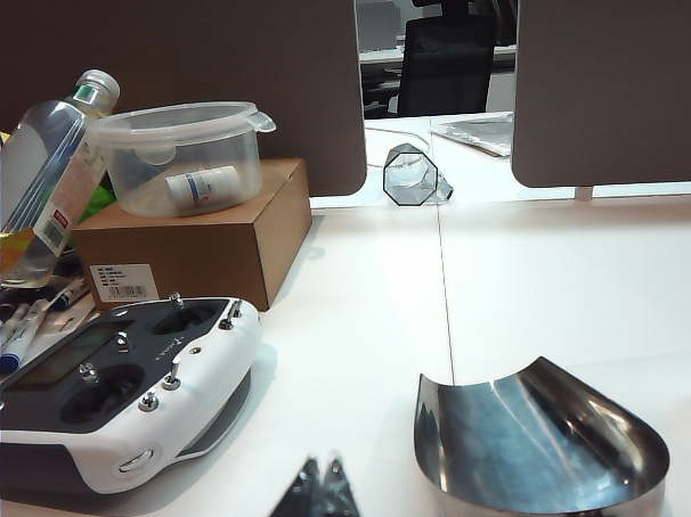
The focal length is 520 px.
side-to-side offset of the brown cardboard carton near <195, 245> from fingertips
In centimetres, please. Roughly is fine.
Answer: 16 centimetres left
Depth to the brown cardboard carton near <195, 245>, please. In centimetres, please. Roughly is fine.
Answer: about 47 centimetres
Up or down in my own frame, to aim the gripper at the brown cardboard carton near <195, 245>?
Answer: down
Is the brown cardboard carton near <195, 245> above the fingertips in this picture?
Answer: yes
